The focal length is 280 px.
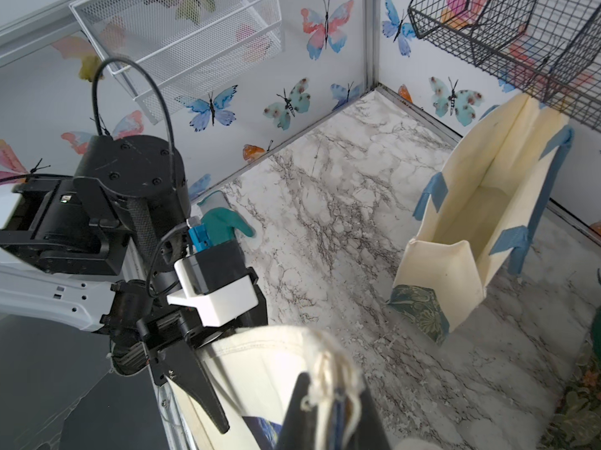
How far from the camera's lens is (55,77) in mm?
514

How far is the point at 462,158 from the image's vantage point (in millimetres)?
398

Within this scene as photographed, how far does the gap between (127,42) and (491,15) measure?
2.036 ft

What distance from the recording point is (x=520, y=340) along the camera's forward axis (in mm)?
439

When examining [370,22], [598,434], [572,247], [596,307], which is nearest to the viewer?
[598,434]

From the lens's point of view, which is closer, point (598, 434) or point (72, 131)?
point (598, 434)

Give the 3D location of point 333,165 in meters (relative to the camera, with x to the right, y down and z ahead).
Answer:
(0.088, -0.140, 0.708)

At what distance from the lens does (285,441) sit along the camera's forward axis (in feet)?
0.21

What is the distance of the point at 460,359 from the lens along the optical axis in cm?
44.5

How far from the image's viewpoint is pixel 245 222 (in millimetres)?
679

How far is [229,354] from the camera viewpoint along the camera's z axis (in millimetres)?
196

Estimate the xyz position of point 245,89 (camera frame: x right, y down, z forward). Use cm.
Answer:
(-12.9, -30.5, 69.7)

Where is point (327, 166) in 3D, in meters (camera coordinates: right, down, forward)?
(0.071, -0.138, 0.710)

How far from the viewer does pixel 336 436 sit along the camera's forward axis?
0.212 feet

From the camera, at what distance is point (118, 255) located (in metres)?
0.25

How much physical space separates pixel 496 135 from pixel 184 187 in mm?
473

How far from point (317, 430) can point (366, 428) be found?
0.47 inches

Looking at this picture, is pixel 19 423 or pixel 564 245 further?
pixel 19 423

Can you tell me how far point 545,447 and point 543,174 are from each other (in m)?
0.36

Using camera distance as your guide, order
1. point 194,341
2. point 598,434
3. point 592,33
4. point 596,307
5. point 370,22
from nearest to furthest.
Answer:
point 194,341, point 598,434, point 592,33, point 596,307, point 370,22

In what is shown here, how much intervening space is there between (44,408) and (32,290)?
0.34 metres

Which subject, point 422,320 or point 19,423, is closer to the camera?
point 422,320

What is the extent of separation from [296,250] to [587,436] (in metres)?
0.52
